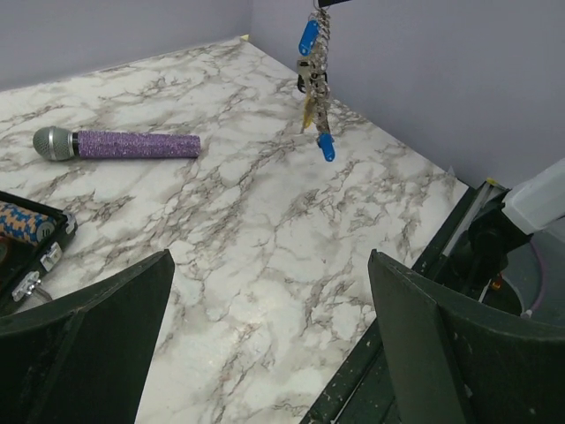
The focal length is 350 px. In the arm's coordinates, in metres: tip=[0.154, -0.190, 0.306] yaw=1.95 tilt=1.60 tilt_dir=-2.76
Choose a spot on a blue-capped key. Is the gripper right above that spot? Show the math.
Blue-capped key: pixel (312, 26)
Spot straight below the gripper: (213, 414)
Error right in the image ≈ 0.052 m
Error up in the image ≈ 0.389 m
Image right, in the arm's axes = (cos(yaw), sin(yaw)) = (cos(1.95), sin(1.95)) = (-0.370, 0.929)
Image up, in the arm's axes = (-sin(yaw), cos(yaw)) = (-0.929, -0.370)
Move = error right × image right + error up × image up = 0.052 × (-0.370, 0.929) + 0.389 × (-0.929, -0.370) = (-0.381, -0.096) m
Target = tip + move = (0.154, -0.190) + (-0.381, -0.096) = (-0.227, -0.286) m
Length of the move = √((-0.381)² + (-0.096)²) = 0.393 m
Lined up (within 0.02 m)? 0.393 ≥ 0.02, so no
